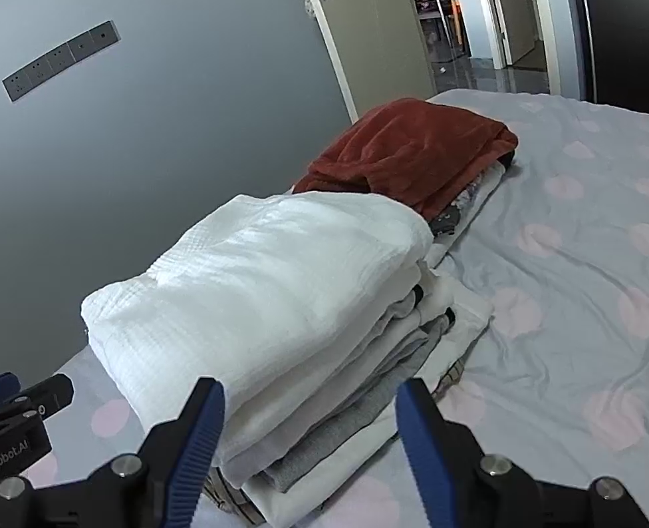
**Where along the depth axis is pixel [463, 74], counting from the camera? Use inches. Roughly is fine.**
107 in.

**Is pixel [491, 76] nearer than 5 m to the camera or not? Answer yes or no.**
Yes.

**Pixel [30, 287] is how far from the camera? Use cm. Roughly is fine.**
115 cm.

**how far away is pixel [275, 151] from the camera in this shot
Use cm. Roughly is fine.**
162 cm.

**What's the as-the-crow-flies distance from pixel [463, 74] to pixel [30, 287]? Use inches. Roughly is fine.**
117 in.

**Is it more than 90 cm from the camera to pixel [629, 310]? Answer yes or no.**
No.

